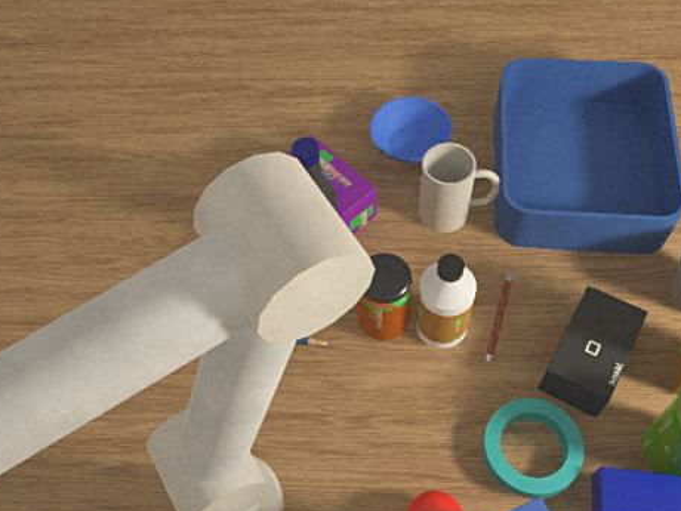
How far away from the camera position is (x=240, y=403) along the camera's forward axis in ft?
1.826

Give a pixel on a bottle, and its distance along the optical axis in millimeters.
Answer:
[444, 301], 841 millimeters

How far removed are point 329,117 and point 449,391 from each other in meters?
0.468

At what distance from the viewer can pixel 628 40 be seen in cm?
119.4

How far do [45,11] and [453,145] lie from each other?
791mm

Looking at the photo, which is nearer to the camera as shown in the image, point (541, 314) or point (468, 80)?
point (541, 314)

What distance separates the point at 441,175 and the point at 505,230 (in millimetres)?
114

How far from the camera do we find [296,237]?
1.419 feet

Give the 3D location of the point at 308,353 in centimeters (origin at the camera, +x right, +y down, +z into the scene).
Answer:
(-4.0, 12.4, 94.0)

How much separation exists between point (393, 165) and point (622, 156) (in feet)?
1.077

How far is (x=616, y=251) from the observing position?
99.1 cm

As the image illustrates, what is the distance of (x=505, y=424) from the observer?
857 millimetres

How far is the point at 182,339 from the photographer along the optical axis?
1.443 ft

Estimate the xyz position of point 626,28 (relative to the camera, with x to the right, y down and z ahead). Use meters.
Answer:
(0.461, -0.364, 1.208)

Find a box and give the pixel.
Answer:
[592, 351]

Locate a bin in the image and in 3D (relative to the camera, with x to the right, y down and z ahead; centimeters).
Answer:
[586, 156], at (35.5, -14.2, 107.6)

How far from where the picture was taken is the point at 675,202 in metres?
0.962

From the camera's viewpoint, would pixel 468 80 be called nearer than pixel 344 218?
No

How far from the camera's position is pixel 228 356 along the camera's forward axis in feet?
1.704
